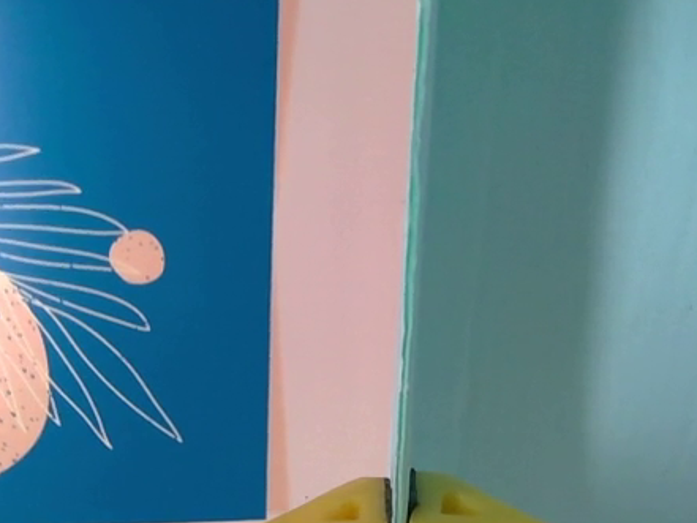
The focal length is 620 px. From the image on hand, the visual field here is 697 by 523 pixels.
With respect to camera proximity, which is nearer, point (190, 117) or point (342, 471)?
point (190, 117)

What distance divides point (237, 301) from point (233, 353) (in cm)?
3.7

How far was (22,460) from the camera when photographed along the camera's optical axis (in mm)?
429

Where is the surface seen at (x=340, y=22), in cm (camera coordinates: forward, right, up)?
(42.3, -0.5, 16.0)

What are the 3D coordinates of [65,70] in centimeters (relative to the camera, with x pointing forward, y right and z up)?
(40.8, -17.9, 12.1)

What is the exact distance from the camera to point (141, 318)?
429 millimetres

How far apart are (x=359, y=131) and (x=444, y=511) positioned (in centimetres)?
37.2

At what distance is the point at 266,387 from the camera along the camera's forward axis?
44.3cm

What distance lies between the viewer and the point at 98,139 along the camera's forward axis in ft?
1.360

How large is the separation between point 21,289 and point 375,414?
0.254m

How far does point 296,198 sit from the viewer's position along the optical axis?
432 mm

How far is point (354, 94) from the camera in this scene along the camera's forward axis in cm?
42.8

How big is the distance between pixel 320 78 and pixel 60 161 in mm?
177

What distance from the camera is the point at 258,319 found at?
1.435 feet

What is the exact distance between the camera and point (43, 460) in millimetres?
431

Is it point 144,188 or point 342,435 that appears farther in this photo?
point 342,435

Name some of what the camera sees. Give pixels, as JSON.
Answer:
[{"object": "upright teal panel", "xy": [644, 218]}]
